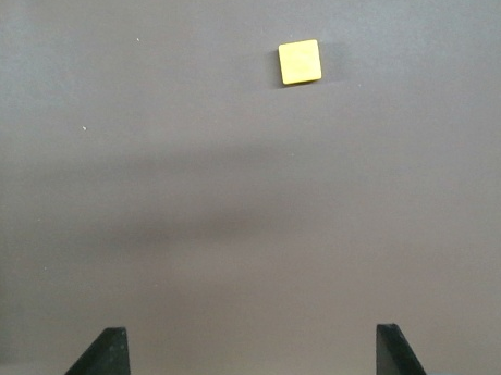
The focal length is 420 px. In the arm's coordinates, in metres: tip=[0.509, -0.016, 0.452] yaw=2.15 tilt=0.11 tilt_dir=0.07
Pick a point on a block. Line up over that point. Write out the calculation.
Block: pixel (300, 61)
Spot straight below the gripper: (286, 153)
Error right in the picture: about 0.019 m
Error up in the picture: about 0.126 m
Picture right, in the arm's axes = (cos(yaw), sin(yaw)) = (cos(2.15), sin(2.15)) = (-0.547, 0.837)
Picture up, in the arm's axes = (-sin(yaw), cos(yaw)) = (-0.837, -0.547)
Move = error right * picture right + error up * picture up = 0.019 * (-0.547, 0.837) + 0.126 * (-0.837, -0.547) = (-0.116, -0.053) m
Target = tip + move = (0.509, -0.016) + (-0.116, -0.053) = (0.393, -0.069) m
Length of the move = sqrt((-0.116)^2 + (-0.053)^2) = 0.128 m
Lined up before the move (within 0.02 m)? 0.128 >= 0.02, so no
